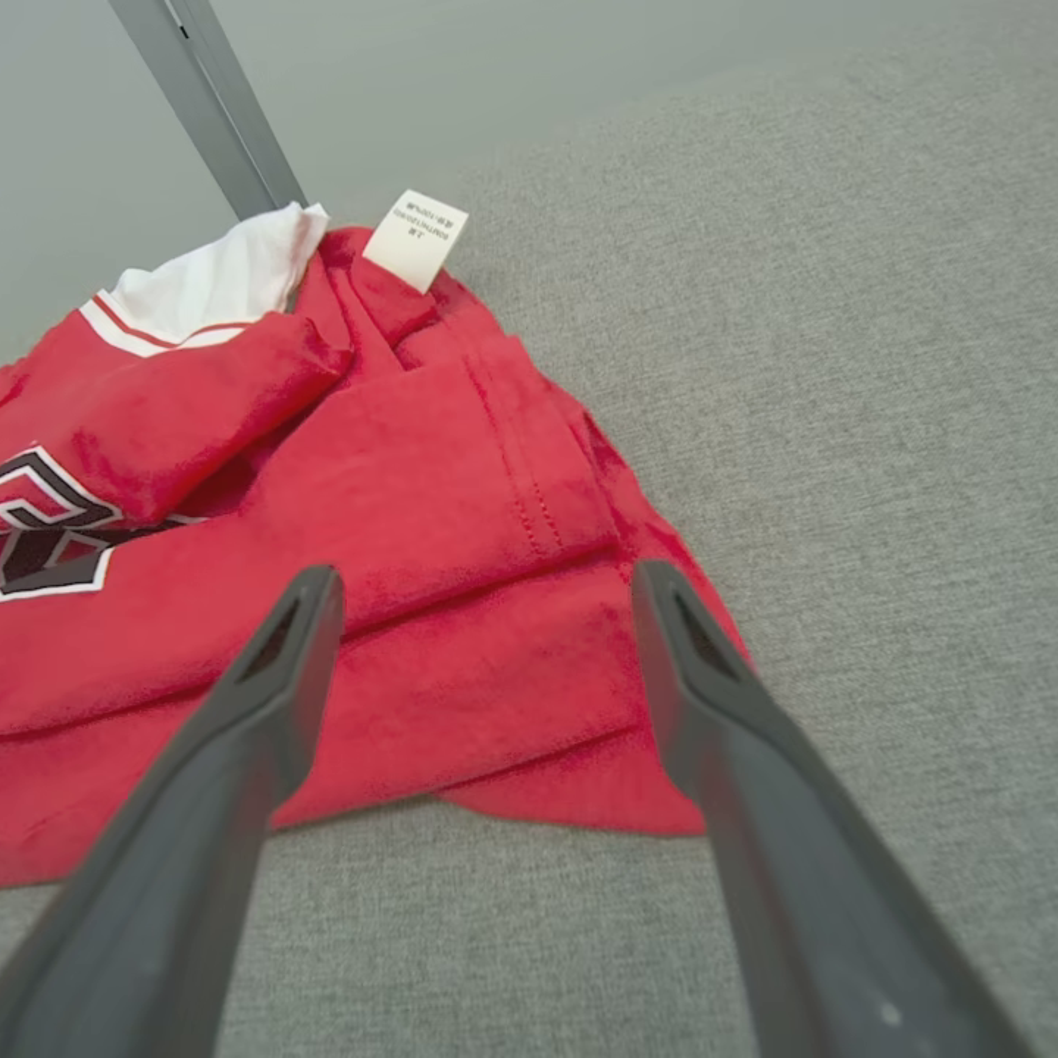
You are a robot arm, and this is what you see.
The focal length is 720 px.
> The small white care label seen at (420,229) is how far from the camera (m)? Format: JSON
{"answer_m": 0.254}
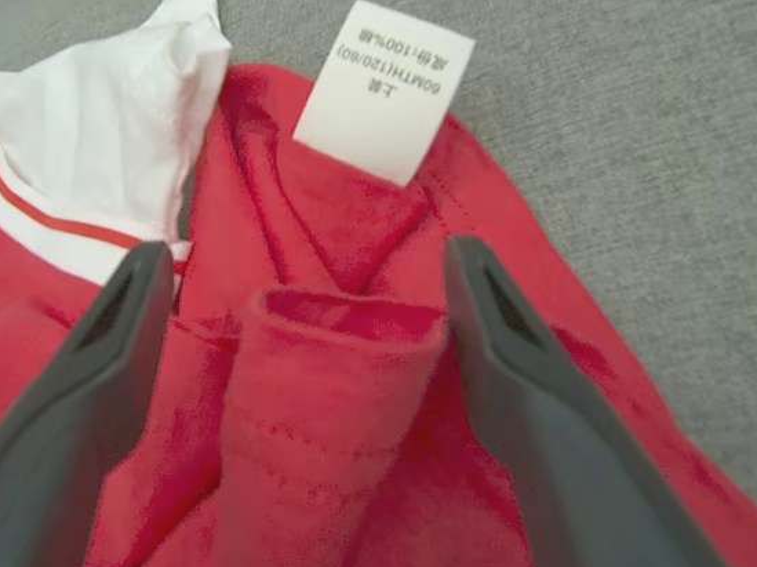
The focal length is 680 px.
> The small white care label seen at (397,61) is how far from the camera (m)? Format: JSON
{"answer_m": 0.135}
